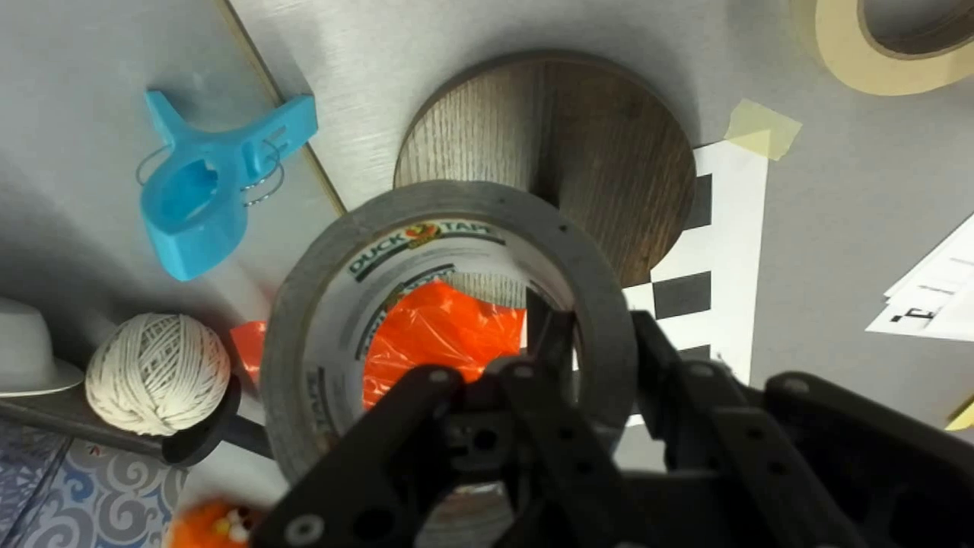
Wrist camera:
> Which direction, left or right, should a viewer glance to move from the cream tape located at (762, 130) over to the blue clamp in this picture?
Left
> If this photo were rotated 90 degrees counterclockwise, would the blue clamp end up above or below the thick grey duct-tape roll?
Below
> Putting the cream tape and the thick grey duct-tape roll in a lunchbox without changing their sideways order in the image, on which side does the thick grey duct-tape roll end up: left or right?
Left
